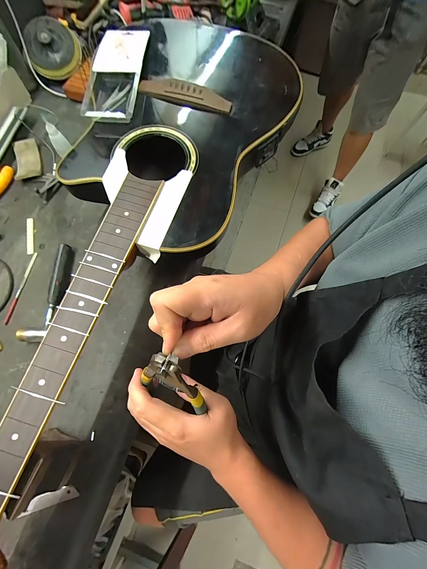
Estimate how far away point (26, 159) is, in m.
0.487
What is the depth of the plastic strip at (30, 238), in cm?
44.6
